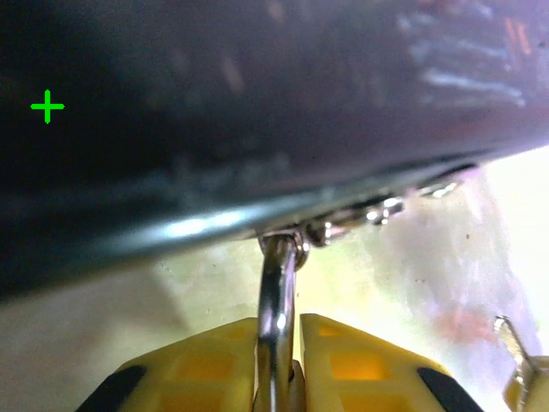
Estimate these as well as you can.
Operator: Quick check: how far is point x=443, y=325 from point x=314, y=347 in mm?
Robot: roughly 137 millimetres
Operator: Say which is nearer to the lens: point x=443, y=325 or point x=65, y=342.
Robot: point x=65, y=342
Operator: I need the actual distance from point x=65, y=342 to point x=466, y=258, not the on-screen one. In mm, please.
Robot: roughly 211 millimetres
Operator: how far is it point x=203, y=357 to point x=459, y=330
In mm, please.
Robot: roughly 169 millimetres
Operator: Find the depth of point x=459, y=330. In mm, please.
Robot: roughly 185 millimetres
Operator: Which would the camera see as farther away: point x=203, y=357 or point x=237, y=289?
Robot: point x=237, y=289
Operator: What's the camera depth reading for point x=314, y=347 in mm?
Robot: roughly 72 millimetres
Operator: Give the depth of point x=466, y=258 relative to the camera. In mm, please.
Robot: roughly 206 millimetres
